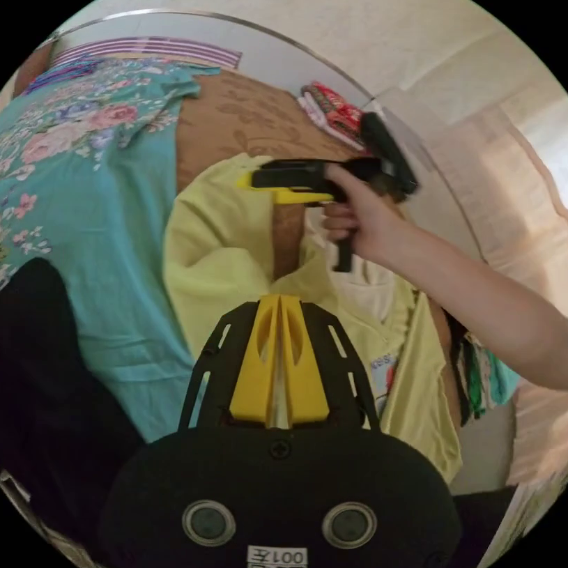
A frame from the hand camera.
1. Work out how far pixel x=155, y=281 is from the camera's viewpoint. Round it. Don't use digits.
twenty-three centimetres
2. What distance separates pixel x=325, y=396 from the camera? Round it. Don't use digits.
six centimetres
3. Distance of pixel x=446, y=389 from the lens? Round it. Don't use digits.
fifty-six centimetres
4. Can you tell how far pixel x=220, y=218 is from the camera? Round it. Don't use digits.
thirty-one centimetres
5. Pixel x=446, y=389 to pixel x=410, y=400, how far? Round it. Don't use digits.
forty-one centimetres
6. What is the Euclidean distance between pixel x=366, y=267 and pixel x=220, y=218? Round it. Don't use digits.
thirty-nine centimetres
